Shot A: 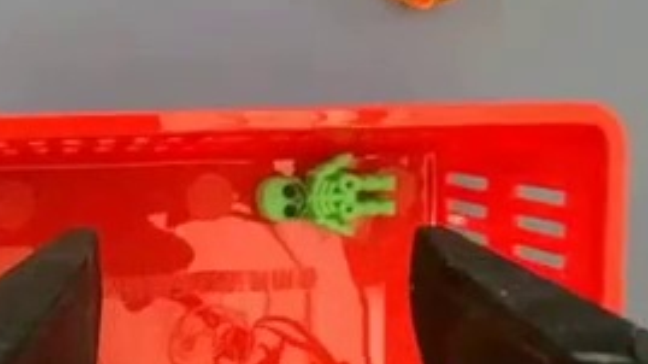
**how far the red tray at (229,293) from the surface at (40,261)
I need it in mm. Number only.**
121

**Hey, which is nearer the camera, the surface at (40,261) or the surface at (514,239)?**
surface at (40,261)

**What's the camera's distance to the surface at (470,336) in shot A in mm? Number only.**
94

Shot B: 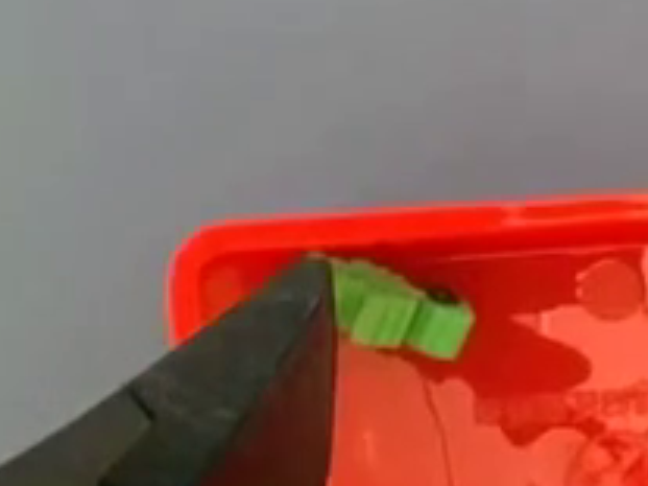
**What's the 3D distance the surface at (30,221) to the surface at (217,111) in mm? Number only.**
44

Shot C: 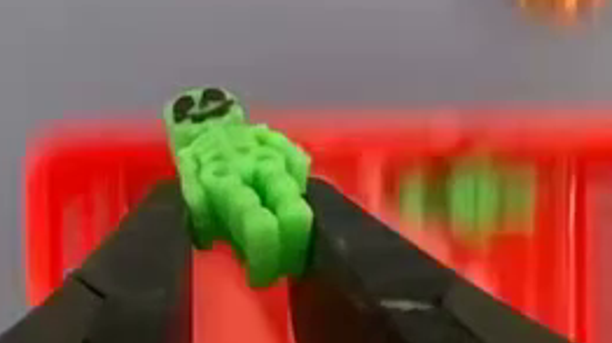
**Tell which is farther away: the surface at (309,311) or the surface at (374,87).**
surface at (374,87)

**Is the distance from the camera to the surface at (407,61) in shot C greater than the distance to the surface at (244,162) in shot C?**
Yes

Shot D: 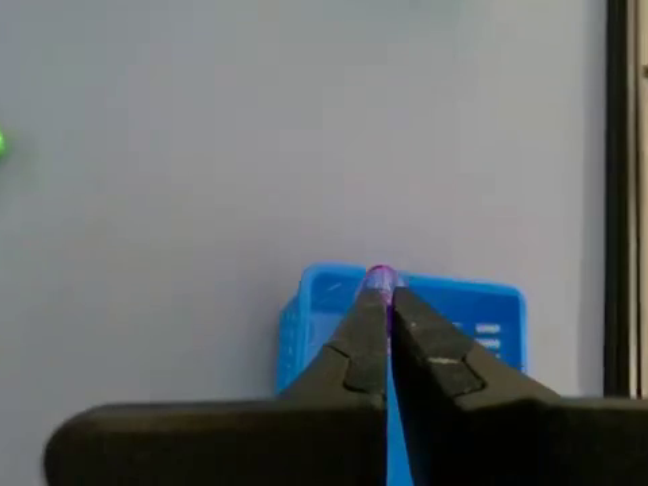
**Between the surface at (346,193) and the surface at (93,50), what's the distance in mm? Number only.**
141

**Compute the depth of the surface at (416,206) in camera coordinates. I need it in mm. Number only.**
267

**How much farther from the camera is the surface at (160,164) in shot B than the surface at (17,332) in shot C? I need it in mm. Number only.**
147

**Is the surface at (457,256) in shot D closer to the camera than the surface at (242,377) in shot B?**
No

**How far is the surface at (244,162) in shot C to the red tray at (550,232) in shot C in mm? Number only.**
136

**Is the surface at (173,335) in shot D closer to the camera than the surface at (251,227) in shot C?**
No

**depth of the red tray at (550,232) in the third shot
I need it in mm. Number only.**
220

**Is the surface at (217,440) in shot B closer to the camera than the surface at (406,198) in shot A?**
Yes

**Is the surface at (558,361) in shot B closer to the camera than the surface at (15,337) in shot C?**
No

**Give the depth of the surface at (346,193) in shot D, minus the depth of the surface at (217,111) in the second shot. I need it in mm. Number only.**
42

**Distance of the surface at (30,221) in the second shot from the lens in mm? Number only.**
211

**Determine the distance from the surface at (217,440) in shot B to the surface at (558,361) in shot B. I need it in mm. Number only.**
147

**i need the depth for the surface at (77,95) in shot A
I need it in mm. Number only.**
191

